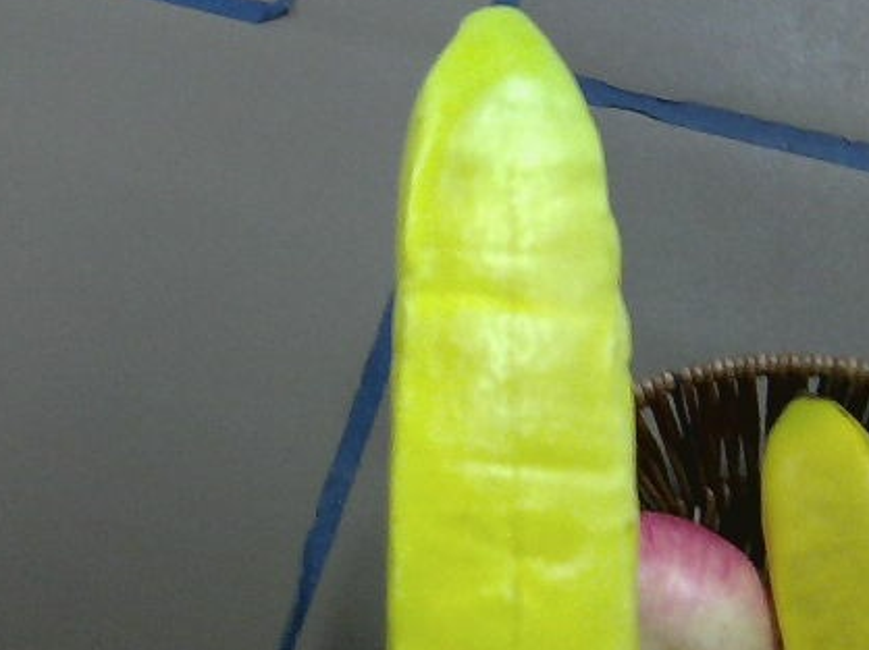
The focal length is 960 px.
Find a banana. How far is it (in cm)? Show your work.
Position in the image: (512, 435)
Edge pixels: (391, 427), (633, 427)
Size in pixels = 633 - 391 = 242 px
Physical size ≈ 2.8 cm
Distance from the camera = focal length · physical size / size in pixels = 960 · 2.8 / 242 = 11.1 cm
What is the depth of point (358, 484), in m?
0.358
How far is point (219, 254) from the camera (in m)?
0.397
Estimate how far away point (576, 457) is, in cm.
10.7
